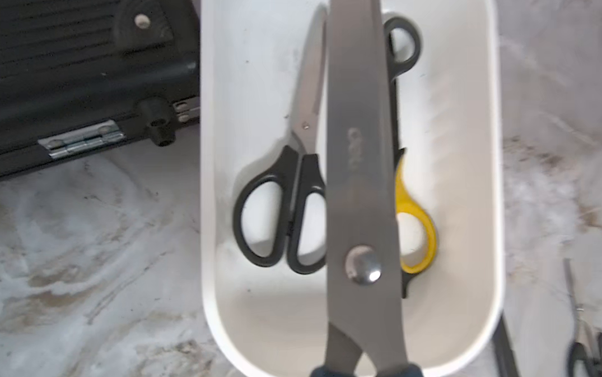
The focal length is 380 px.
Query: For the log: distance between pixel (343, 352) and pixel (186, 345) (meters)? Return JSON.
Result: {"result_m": 0.17}
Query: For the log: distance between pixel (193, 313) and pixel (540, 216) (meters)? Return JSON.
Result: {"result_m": 0.26}
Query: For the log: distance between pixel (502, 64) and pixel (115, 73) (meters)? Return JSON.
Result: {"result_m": 0.26}
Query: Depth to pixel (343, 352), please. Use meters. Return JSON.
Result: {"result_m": 0.08}
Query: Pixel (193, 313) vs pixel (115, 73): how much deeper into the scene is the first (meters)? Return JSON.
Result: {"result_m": 0.05}
